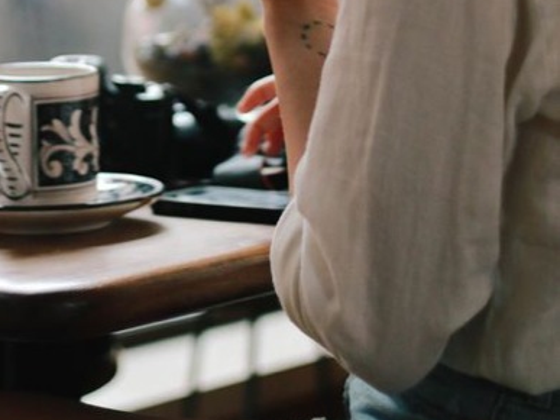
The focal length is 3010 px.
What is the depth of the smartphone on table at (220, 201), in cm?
203.8
